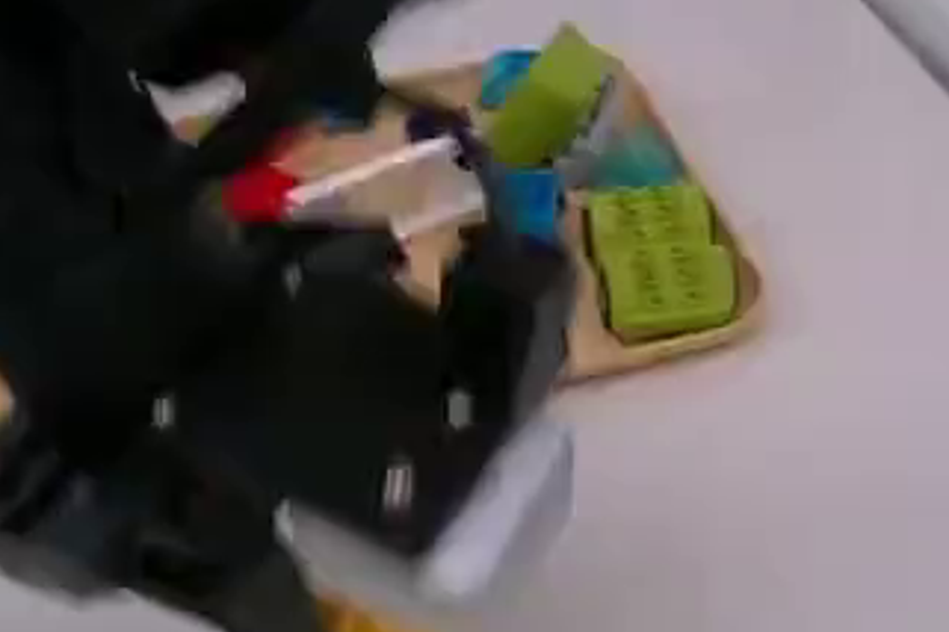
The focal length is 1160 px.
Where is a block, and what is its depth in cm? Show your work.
Position in the image: (554, 98)
Edges: (502, 162), (595, 51)
Apparent size = sqrt((595 - 502)^2 + (162 - 51)^2) = 145 px
Real size ≈ 7.4 cm
Distance from the camera = focal length * real size / apparent size = 1160 * 7.4 / 145 = 59.2 cm
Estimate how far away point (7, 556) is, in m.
0.226
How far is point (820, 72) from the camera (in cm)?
69.5
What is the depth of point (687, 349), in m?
0.512
